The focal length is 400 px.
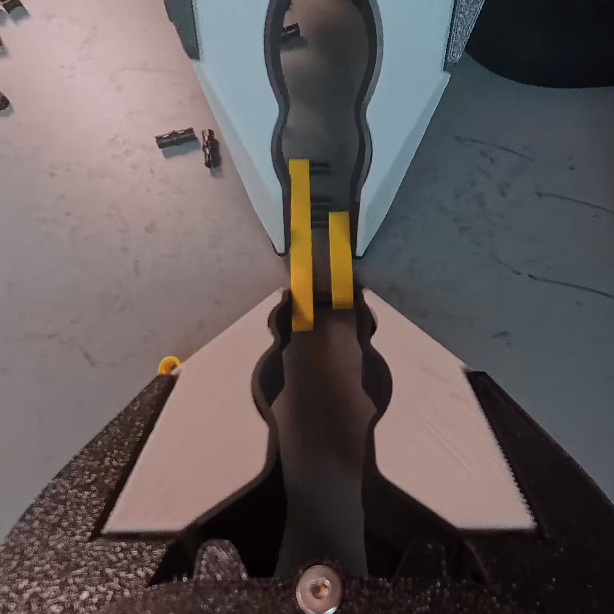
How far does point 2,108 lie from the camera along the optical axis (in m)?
0.190

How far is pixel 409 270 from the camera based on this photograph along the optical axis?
157 millimetres

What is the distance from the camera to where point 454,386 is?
0.292 ft

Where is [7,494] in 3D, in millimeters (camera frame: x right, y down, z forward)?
(-102, 66, 141)

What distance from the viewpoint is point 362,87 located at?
12.9 centimetres

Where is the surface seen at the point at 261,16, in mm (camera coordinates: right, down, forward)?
(-11, -76, 114)

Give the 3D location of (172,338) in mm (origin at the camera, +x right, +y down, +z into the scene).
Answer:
(-50, 13, 155)

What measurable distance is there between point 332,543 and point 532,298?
117 mm

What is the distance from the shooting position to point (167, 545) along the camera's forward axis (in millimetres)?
60

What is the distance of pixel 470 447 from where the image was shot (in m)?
0.073

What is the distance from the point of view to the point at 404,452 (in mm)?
73

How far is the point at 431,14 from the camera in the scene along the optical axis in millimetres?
112

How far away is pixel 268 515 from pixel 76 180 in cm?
16.4

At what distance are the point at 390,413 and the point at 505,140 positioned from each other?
146mm

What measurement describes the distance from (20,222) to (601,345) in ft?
0.764

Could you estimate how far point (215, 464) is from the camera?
7.2 cm
